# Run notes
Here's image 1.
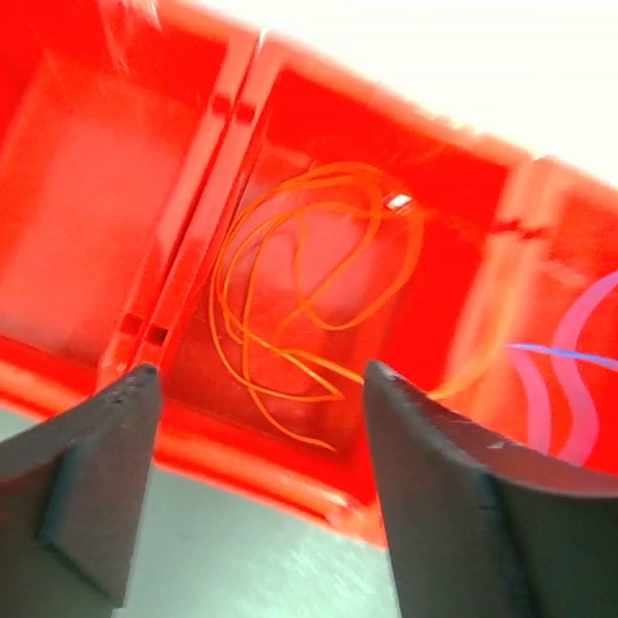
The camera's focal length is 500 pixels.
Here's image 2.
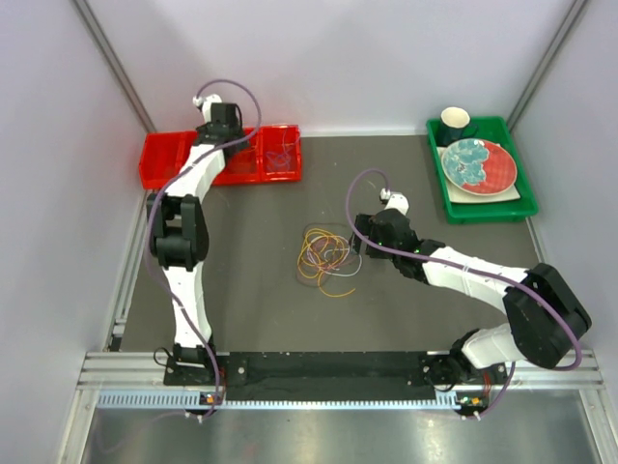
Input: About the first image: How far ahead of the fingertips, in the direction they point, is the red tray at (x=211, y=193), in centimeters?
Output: 7.2 cm
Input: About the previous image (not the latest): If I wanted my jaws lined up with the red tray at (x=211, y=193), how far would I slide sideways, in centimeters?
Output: left 1.8 cm
